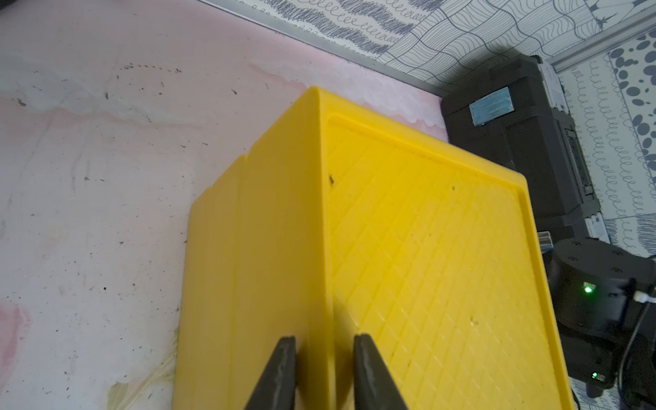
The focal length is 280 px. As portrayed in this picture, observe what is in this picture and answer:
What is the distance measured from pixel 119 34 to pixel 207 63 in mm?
84

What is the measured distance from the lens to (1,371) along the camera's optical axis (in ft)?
0.623

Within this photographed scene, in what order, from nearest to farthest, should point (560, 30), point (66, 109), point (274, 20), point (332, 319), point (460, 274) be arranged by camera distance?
point (332, 319) < point (460, 274) < point (66, 109) < point (274, 20) < point (560, 30)

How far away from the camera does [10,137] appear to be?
0.214 metres

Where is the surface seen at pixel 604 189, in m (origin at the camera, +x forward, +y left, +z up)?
(0.613, -0.602, 0.032)

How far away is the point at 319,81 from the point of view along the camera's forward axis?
43.1cm

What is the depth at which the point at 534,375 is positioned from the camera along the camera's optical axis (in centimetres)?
15.9

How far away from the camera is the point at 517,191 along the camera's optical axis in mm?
192

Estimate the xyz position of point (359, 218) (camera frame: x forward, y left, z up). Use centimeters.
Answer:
(11.5, -1.3, -0.5)

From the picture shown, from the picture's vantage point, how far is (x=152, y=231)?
0.256 m

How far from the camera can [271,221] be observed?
0.124 m

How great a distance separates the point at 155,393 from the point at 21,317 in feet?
0.360

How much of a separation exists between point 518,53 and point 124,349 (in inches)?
29.03

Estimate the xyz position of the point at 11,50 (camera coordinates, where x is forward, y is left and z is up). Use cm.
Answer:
(22.4, 26.1, 11.9)

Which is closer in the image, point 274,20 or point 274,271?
point 274,271

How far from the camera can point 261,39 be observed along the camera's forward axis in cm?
38.2

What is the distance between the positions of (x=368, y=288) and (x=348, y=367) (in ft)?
0.087

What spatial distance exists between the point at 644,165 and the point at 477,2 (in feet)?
1.595

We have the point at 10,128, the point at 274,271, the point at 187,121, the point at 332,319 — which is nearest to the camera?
the point at 332,319

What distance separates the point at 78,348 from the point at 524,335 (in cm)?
30.7

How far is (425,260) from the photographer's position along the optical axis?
0.430 ft

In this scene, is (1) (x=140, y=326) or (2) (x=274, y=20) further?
(2) (x=274, y=20)

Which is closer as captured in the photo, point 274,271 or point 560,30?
point 274,271
